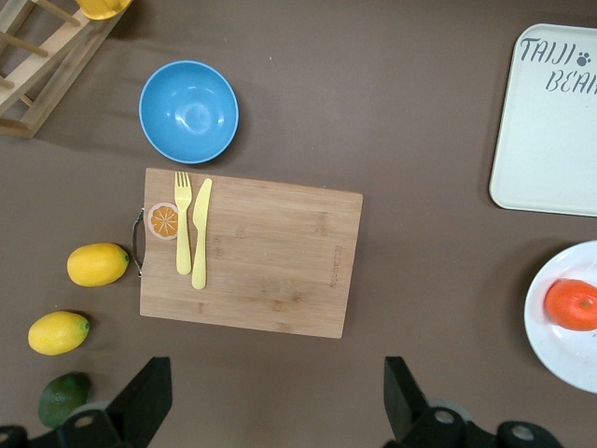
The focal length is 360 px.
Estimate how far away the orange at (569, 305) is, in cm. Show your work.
Real span ≈ 7.6 cm
Opposite edges: (569, 279), (569, 329)
Span in the image = 329 - 279 = 50 px
Depth = focal length * real span / span in the image = 360 * 7.6 / 50 = 54.7 cm
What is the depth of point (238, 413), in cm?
62.9
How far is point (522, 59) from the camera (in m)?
0.533
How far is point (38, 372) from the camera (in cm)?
61.4
